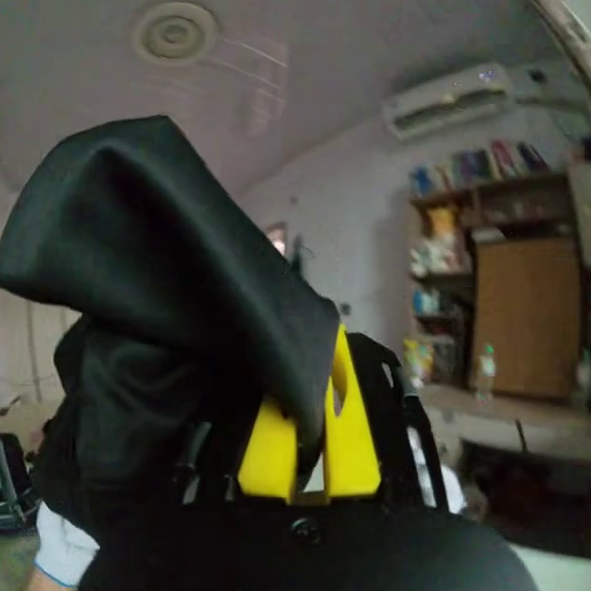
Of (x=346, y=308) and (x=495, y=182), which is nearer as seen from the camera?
(x=495, y=182)

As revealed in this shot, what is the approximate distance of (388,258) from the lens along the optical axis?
2.004 metres

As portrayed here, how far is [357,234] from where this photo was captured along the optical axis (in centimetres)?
223.7

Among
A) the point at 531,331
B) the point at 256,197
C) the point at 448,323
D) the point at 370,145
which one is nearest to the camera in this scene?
the point at 531,331

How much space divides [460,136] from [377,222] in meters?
0.955

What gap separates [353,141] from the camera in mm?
2287

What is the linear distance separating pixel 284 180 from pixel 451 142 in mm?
1944

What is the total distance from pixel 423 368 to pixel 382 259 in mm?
954

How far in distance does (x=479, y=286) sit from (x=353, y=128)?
1963mm

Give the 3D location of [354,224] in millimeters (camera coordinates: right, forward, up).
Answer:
(504, 2269, 628)

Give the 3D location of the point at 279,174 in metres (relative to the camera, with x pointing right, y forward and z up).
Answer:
(-0.213, 3.142, 1.495)

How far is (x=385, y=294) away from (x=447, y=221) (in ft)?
2.438

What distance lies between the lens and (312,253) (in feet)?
8.736

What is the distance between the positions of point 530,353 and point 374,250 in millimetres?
1418

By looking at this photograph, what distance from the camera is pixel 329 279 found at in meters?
2.480

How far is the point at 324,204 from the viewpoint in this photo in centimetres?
254.5

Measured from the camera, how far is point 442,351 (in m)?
1.449

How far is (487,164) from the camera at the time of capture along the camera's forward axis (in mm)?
1251

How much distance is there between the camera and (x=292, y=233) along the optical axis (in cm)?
290.8

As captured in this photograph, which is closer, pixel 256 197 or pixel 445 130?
pixel 445 130

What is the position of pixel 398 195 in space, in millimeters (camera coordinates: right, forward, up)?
(798, 1945, 809)

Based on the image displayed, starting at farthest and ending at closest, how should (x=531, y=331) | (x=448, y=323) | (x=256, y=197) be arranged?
(x=256, y=197), (x=448, y=323), (x=531, y=331)

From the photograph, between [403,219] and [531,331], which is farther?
[403,219]
